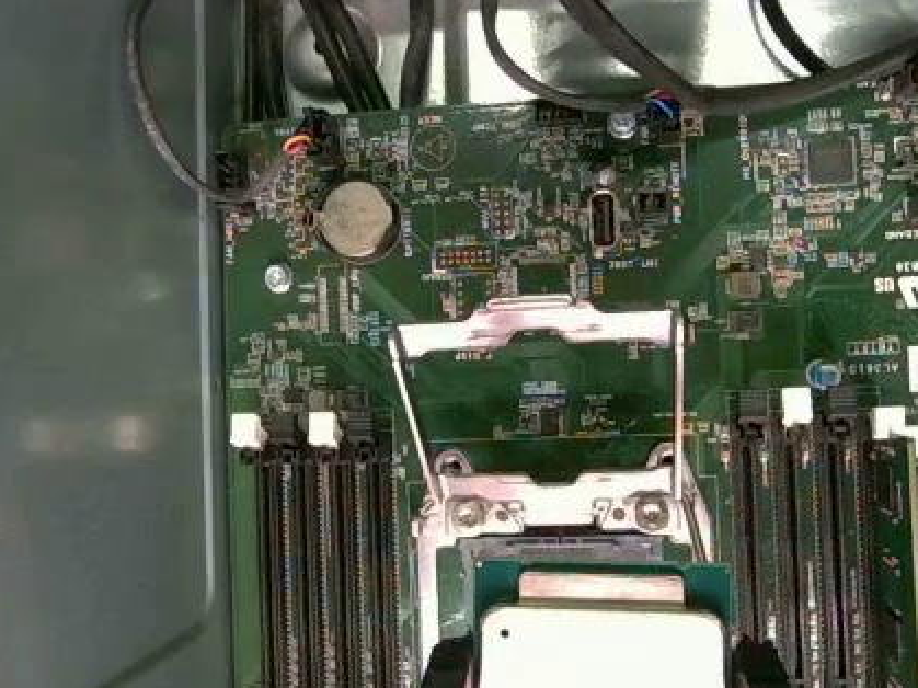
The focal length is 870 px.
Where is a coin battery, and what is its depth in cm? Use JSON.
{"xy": [353, 220], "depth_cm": 22.9}
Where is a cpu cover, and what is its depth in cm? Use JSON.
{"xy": [540, 410], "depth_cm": 22.6}
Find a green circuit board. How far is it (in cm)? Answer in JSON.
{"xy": [835, 259], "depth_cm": 21.8}
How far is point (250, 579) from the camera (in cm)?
23.3
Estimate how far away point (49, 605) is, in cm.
16.5
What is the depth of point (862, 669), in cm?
21.1
